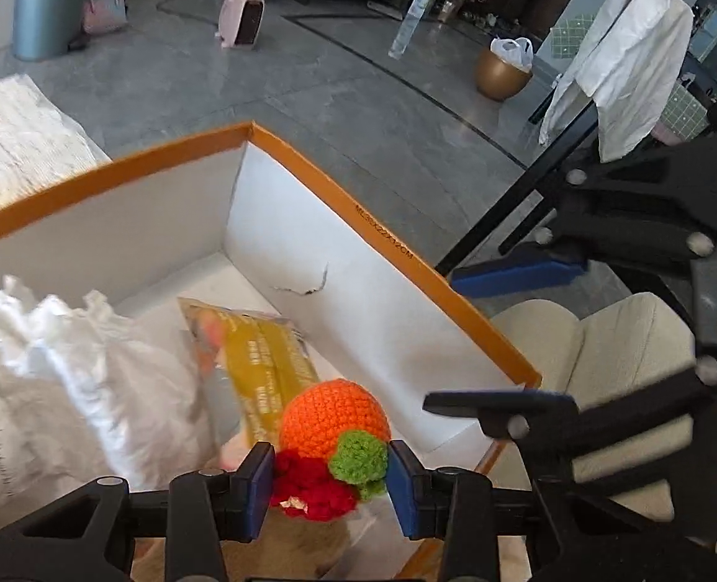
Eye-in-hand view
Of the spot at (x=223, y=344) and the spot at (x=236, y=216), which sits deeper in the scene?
Comparing how far the spot at (x=223, y=344) and the spot at (x=236, y=216) are from the camera, the farther is the spot at (x=236, y=216).
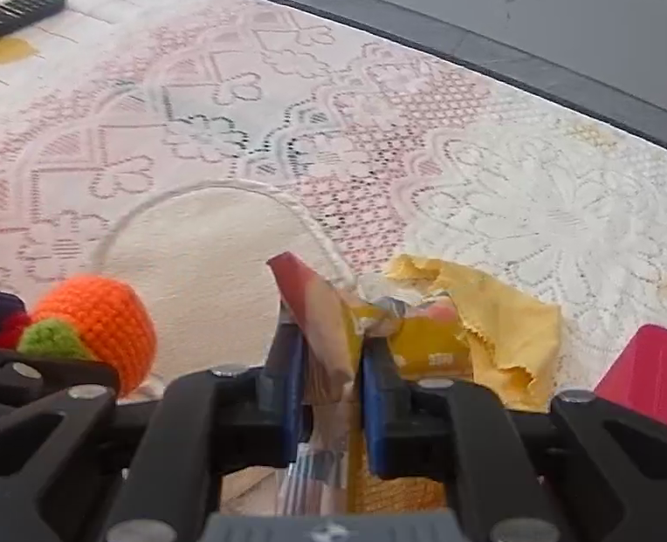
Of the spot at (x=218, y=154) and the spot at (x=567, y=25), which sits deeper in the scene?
Comparing how far the spot at (x=218, y=154) and the spot at (x=567, y=25) are from the camera, the farther is the spot at (x=567, y=25).
